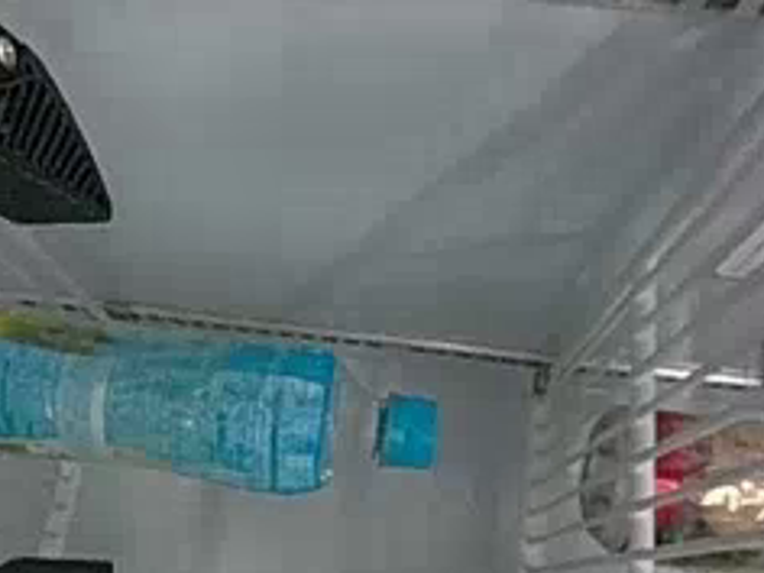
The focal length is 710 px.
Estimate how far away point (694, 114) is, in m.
0.21
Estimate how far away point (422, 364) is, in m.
0.46
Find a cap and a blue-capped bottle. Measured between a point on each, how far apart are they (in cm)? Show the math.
Cap: at (406, 445), depth ~ 28.8 cm
Blue-capped bottle: at (215, 409), depth ~ 27.4 cm
Offset across the image ~ 7.7 cm
Depth offset = 28.8 - 27.4 = 1.4 cm
Total distance = sqrt(offset across the image**2 + depth offset**2) = sqrt(7.7**2 + 1.4**2) = 7.8 cm
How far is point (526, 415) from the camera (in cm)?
44.3
